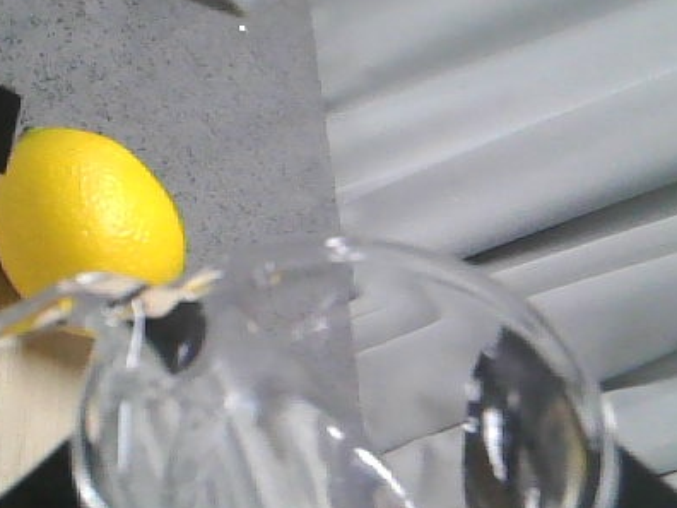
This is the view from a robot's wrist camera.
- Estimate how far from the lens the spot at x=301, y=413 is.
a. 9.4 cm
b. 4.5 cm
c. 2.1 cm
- a. 9.4 cm
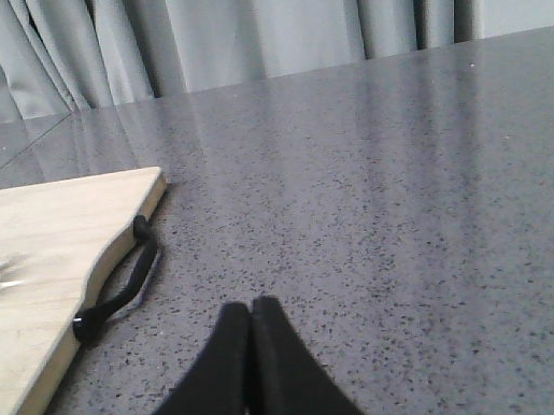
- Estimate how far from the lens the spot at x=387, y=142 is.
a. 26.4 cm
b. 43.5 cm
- b. 43.5 cm
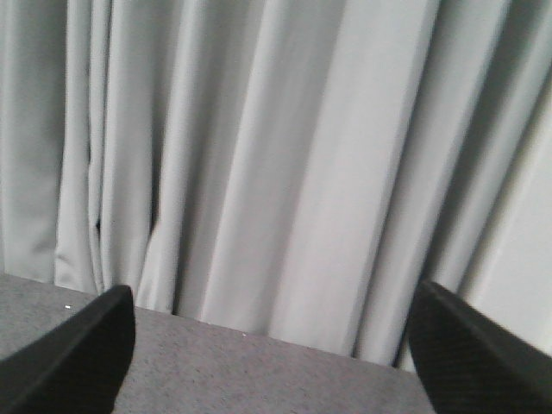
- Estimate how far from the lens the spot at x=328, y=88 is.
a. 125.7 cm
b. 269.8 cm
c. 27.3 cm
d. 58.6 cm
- d. 58.6 cm
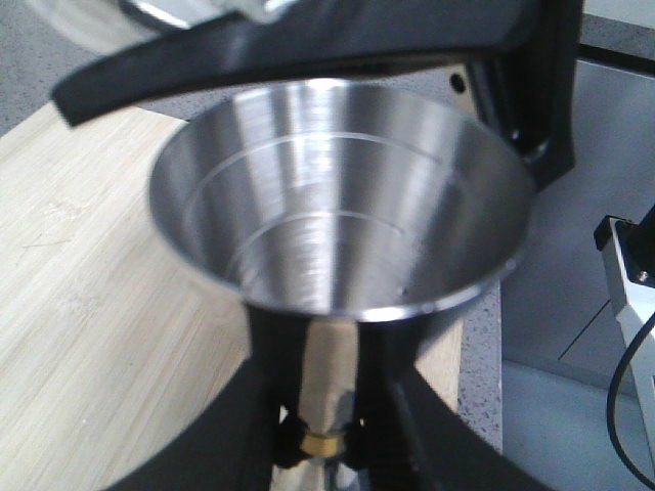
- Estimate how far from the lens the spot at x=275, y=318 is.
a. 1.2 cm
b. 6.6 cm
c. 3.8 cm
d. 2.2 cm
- b. 6.6 cm
